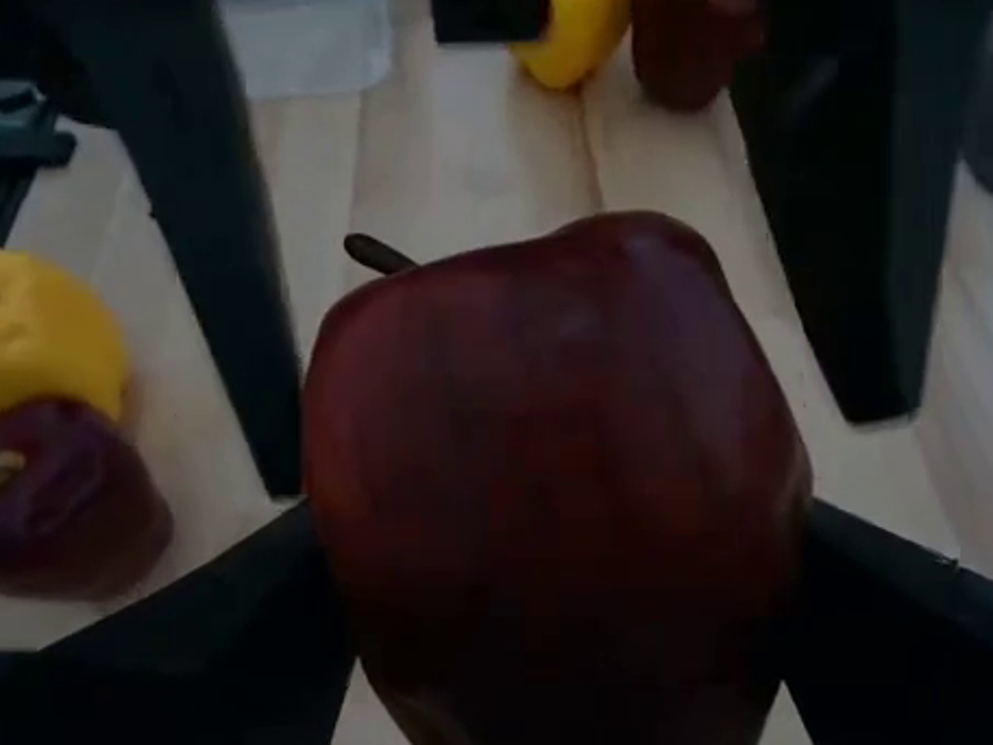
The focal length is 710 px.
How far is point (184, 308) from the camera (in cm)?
36.0
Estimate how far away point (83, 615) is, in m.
0.278
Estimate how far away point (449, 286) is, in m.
0.078
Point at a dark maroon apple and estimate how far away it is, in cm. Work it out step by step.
Location: (560, 465)
Endpoints: (341, 585), (804, 454)
Apparent size = sqrt((804 - 341)^2 + (585 - 454)^2) = 481 px
Physical size: about 5.3 cm
Distance = focal length * physical size / apparent size = 710 * 5.3 / 481 = 7.8 cm
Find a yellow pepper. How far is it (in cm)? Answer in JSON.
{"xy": [14, 338], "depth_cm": 25.9}
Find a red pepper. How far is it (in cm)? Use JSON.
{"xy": [46, 515], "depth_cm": 22.3}
